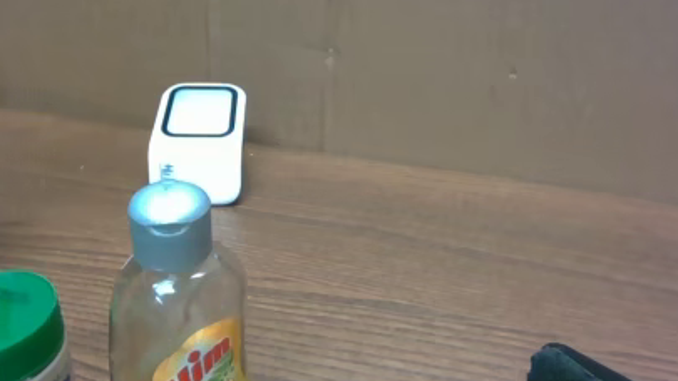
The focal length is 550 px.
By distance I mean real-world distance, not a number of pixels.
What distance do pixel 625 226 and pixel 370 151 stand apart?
0.868ft

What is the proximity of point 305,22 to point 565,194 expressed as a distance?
0.33m

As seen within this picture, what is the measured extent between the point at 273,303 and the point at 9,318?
0.633 ft

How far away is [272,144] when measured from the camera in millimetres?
675

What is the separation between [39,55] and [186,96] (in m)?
0.31

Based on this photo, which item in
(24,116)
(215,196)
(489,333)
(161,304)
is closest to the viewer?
(161,304)

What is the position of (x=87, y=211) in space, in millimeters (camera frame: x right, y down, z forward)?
(-241, 21, 497)

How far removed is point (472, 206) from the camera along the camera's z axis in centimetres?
56.2

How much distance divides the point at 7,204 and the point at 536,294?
1.584 ft

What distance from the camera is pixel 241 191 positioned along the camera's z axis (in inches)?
22.06

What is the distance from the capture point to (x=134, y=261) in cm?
21.7

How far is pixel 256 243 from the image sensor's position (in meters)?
0.47

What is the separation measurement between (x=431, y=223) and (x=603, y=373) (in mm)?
441

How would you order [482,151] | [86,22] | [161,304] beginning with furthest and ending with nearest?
[86,22], [482,151], [161,304]

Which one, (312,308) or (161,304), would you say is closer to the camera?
(161,304)

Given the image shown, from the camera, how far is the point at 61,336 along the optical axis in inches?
10.21

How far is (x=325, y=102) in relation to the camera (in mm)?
635

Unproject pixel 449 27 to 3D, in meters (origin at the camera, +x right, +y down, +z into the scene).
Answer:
(0.111, -0.168, 0.569)

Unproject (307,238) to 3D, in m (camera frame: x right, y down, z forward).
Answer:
(-0.029, 0.042, 0.484)

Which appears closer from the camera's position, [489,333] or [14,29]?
[489,333]

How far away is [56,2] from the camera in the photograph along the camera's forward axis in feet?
2.18

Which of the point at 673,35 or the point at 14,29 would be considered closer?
the point at 673,35

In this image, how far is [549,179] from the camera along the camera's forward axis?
616 mm
